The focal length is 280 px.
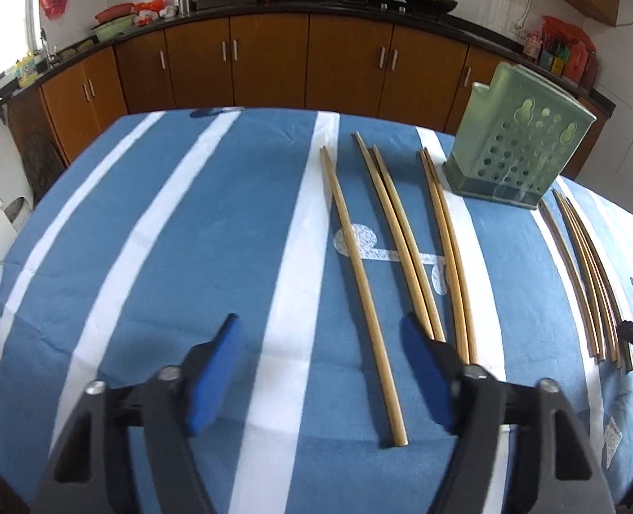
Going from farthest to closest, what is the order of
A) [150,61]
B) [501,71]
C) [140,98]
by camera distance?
[140,98]
[150,61]
[501,71]

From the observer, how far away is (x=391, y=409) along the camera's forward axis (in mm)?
130

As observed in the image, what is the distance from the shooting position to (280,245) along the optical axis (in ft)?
0.652

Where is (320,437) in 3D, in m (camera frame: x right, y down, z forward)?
(0.001, 0.096, 0.124)

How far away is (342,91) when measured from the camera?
120.3cm

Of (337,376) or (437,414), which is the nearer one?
(437,414)

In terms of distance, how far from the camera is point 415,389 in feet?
0.463

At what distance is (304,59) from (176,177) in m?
1.201

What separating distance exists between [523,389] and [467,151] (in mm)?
233

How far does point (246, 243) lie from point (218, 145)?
150mm

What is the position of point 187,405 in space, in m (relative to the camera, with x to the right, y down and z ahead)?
(-0.037, 0.042, 0.064)

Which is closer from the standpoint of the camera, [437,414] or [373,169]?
[437,414]

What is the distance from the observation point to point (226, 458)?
0.111 meters

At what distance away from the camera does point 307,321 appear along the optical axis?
0.540ft

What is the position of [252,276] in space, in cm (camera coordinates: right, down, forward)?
(-4.3, 1.3, 18.2)

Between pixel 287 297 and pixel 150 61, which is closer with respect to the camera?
pixel 287 297

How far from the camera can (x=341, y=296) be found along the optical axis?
6.96 inches

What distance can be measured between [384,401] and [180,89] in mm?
1667

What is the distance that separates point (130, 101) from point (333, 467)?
76.61 inches

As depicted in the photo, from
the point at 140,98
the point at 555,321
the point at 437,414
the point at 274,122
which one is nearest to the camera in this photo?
the point at 437,414

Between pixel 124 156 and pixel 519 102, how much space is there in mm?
423

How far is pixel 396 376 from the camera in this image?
14.6cm

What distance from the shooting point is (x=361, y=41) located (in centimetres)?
97.1
